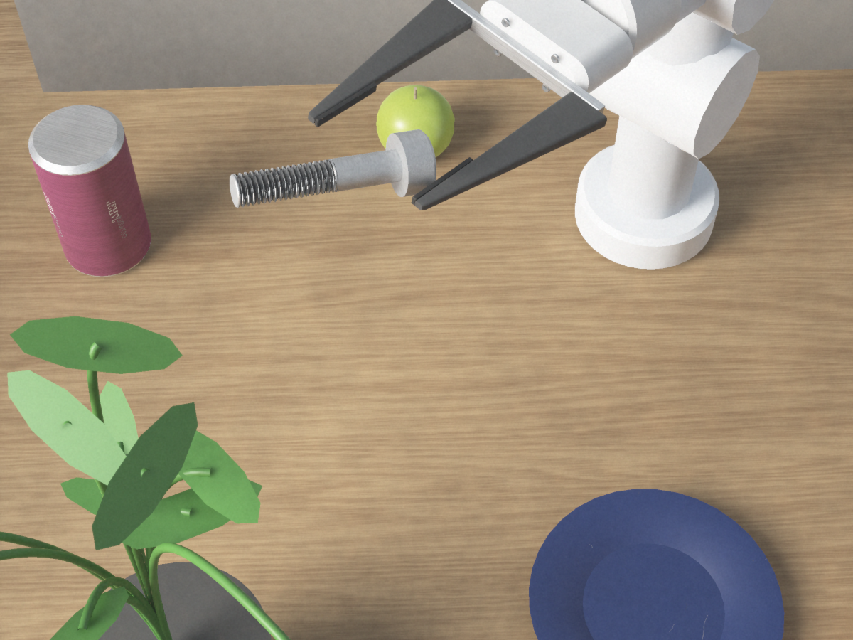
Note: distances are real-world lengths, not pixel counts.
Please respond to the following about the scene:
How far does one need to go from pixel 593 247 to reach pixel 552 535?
0.823 feet

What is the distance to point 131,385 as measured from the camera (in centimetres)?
96.8

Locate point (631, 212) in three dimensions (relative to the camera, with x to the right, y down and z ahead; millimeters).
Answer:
(152, -80, 1012)

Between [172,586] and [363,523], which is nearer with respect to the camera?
[172,586]

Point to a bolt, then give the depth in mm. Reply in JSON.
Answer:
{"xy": [344, 173], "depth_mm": 629}

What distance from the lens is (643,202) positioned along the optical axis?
1.00 meters

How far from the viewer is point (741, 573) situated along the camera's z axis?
0.87 metres

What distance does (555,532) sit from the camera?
884 mm

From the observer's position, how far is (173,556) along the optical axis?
2.920 ft

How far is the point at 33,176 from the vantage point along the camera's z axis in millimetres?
1084

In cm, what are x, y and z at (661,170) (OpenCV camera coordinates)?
(16.7, -10.6, 96.8)

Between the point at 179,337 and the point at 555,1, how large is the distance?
412 millimetres

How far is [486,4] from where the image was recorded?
28.09 inches

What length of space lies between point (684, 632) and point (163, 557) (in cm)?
33.8

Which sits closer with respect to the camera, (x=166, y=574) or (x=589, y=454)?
(x=166, y=574)

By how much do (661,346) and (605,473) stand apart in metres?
0.12

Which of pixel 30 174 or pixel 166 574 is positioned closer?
pixel 166 574

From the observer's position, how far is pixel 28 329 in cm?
52.0
